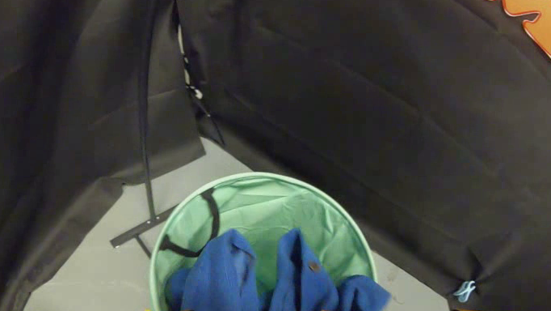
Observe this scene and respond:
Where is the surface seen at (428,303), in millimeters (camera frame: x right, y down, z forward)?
(723, 713, 837)

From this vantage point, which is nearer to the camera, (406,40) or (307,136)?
(406,40)

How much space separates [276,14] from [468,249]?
1.15 meters

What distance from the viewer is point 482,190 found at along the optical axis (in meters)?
0.62

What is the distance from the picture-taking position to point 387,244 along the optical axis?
3.178 feet

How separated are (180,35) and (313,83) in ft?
1.62

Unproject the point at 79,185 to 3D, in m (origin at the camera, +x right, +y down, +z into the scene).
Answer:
(-0.650, 0.080, 0.676)

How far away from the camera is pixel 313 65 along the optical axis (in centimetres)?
69.4

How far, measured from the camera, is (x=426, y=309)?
2.664 feet

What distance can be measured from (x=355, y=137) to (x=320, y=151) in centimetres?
15.0

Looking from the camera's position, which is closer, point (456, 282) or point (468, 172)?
point (468, 172)

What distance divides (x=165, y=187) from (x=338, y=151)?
648mm

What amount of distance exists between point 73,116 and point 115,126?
164mm

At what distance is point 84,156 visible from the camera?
647 mm

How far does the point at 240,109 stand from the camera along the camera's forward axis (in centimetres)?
92.7

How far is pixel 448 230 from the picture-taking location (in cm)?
77.6

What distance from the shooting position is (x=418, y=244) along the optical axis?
90.0 centimetres

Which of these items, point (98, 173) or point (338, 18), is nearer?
point (338, 18)

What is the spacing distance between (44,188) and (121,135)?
0.32 m

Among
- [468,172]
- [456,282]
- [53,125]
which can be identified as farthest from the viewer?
[456,282]

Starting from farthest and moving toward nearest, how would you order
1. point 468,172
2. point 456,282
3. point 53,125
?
point 456,282, point 468,172, point 53,125

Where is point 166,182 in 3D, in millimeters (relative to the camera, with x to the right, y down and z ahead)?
(-422, 108, 929)

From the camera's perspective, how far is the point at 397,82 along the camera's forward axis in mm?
604
